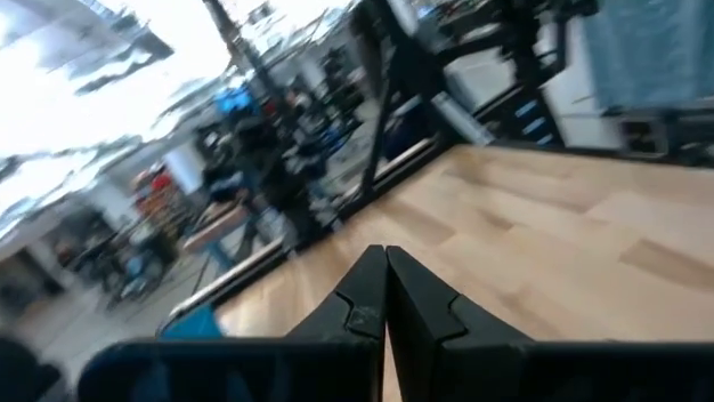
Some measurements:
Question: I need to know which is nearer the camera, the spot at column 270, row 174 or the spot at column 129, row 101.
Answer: the spot at column 270, row 174

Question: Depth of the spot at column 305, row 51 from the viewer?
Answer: 449 cm

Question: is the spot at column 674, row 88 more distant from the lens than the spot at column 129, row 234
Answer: nope

